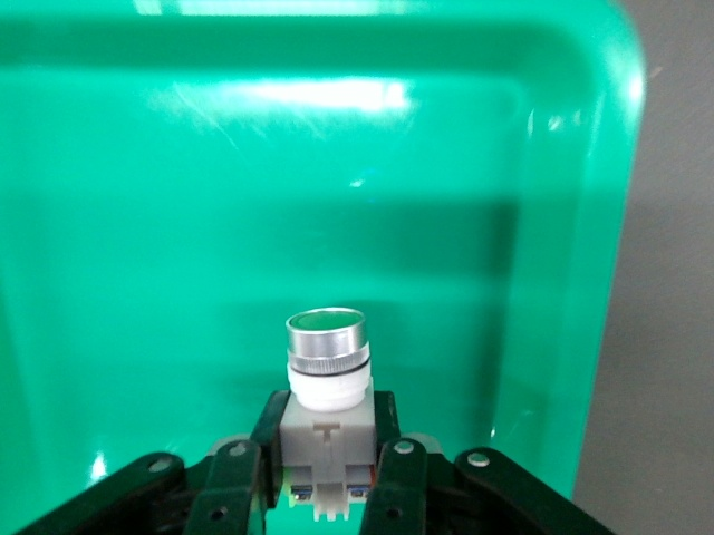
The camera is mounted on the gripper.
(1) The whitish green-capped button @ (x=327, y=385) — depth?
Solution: 13.3 cm.
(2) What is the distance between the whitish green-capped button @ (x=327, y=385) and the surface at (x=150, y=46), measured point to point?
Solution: 13.0 cm.
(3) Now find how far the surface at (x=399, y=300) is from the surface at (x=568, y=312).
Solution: 6.3 cm.
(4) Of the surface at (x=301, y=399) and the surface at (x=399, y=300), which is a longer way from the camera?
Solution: The surface at (x=399, y=300).
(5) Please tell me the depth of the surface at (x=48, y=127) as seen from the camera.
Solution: 16.7 cm.
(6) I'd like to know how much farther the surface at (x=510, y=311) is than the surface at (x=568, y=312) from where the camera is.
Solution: 2.8 cm.
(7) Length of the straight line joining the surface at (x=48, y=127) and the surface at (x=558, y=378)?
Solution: 21.5 cm.
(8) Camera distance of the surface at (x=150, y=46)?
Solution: 14.8 cm.
